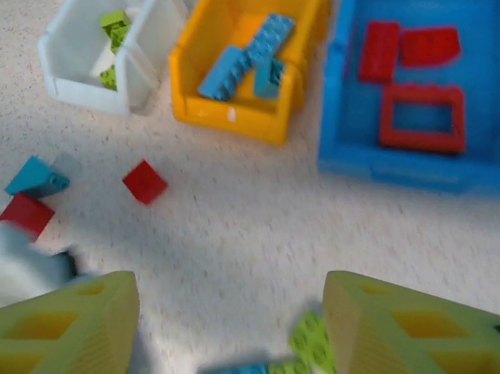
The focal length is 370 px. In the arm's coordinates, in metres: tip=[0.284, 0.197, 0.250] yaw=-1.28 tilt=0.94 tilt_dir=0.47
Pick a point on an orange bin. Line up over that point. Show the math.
Orange bin: pixel (233, 118)
Spot straight below the gripper: (297, 319)
Gap right in the picture ≈ -0.043 m
Gap up in the picture ≈ 0.175 m
Picture right, in the arm's axes = (cos(yaw), sin(yaw)) = (cos(-1.28), sin(-1.28)) = (0.287, -0.958)
Picture up, in the arm's axes = (-sin(yaw), cos(yaw)) = (0.958, 0.287)
Move = gap right × picture right + gap up × picture up = -0.043 × (0.287, -0.958) + 0.175 × (0.958, 0.287) = (0.155, 0.091) m
Goal = tip + move = (0.284, 0.197) + (0.155, 0.091) = (0.439, 0.288) m
Distance to move = √(0.155² + 0.091²) = 0.180 m
Lined up before moving (within 0.02 m)? 0.180 ≥ 0.02, so no
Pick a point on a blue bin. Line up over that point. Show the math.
Blue bin: pixel (410, 165)
Spot straight below the gripper: (297, 319)
Gap right in the picture ≈ 0.096 m
Gap up in the picture ≈ 0.103 m
Picture right, in the arm's axes = (cos(yaw), sin(yaw)) = (cos(-1.28), sin(-1.28)) = (0.287, -0.958)
Picture up, in the arm's axes = (-sin(yaw), cos(yaw)) = (0.958, 0.287)
Move = gap right × picture right + gap up × picture up = 0.096 × (0.287, -0.958) + 0.103 × (0.958, 0.287) = (0.126, -0.062) m
Goal = tip + move = (0.284, 0.197) + (0.126, -0.062) = (0.410, 0.135) m
Distance to move = √(0.126² + (-0.062)²) = 0.140 m
Lined up before moving (within 0.02 m)? 0.140 ≥ 0.02, so no
